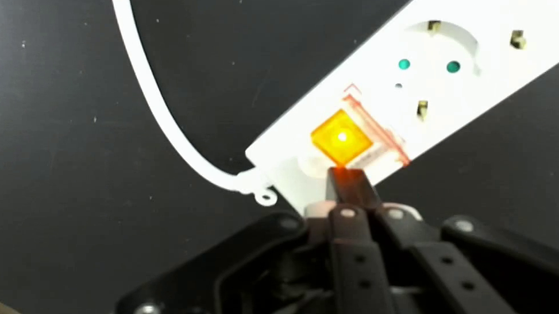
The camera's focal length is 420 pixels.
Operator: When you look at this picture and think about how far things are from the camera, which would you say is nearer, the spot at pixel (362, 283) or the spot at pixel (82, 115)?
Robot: The spot at pixel (362, 283).
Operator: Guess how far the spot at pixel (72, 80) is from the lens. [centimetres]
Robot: 27 cm.
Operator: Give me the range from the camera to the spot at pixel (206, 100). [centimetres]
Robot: 24 cm.
